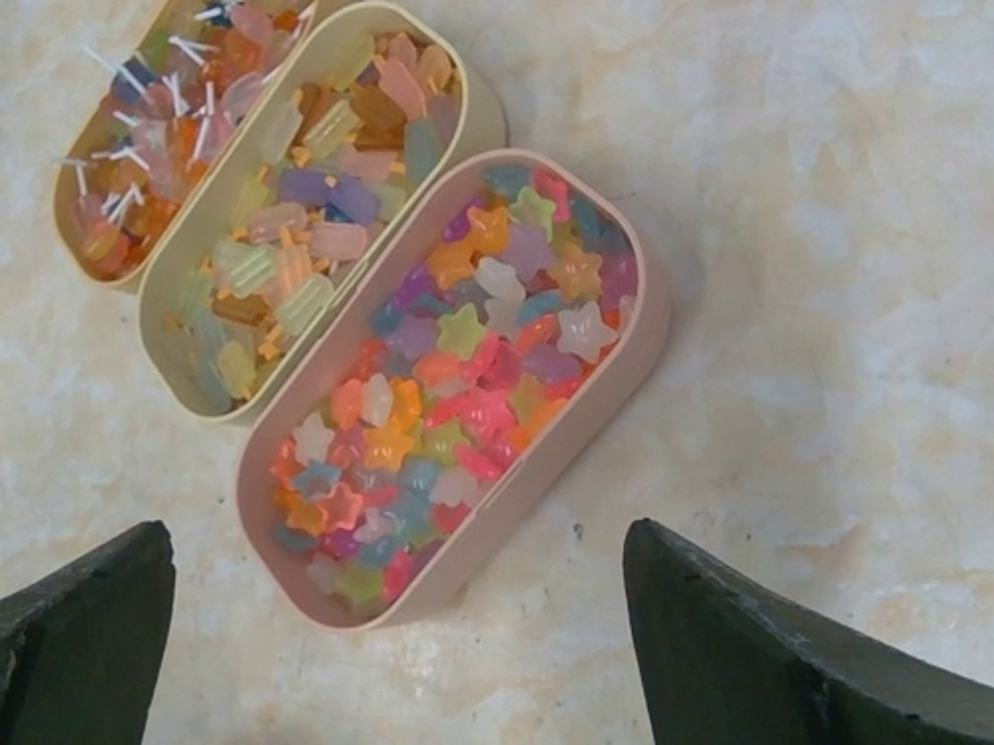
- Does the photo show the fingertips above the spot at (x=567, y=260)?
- No.
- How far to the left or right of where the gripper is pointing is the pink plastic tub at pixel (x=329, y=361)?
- Left: 33 mm.
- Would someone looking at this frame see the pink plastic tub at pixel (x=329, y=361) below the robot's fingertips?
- No.
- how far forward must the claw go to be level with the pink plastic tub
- Approximately 164 mm.
